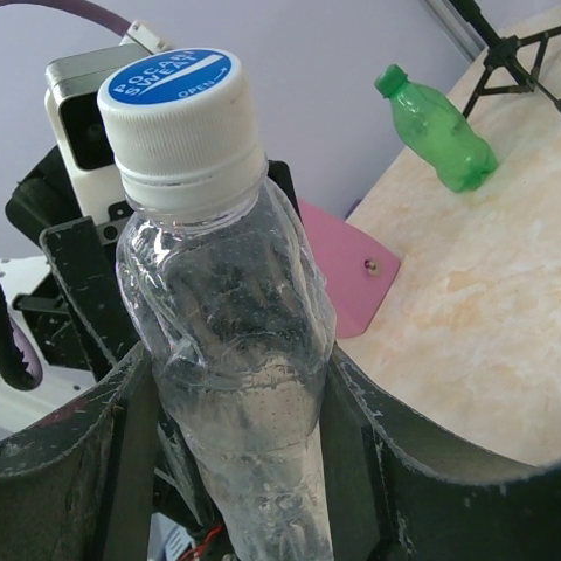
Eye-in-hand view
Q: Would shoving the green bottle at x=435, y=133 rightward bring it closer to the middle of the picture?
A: no
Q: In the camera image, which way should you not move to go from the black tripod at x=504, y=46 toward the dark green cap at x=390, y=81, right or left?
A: right
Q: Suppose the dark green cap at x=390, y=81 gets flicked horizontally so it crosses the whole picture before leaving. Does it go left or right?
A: left
